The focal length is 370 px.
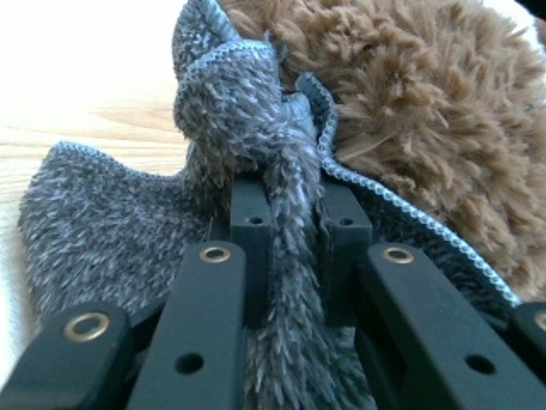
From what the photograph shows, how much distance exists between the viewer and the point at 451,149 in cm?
10.3

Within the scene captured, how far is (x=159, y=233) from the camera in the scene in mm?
128

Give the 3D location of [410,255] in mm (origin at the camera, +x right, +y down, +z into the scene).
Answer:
(28, 10, 77)

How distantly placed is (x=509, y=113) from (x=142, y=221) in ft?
0.400

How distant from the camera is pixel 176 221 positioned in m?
0.133

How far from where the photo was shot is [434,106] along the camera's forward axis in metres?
0.101

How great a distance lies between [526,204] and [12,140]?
0.636 ft

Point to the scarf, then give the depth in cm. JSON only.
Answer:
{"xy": [287, 222], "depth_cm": 8.9}

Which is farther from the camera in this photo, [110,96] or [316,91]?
[110,96]

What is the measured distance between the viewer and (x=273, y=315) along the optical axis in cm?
8.4

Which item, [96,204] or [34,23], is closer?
[96,204]

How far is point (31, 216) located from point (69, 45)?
0.416ft

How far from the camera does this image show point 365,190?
3.89 inches

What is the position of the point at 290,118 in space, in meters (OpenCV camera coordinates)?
(0.005, -0.024, 0.104)

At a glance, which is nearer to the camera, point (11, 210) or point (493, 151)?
point (493, 151)

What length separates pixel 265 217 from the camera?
8.6 centimetres

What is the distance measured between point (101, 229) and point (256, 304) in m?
0.072

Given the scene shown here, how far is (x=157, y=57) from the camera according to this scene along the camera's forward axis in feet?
0.810
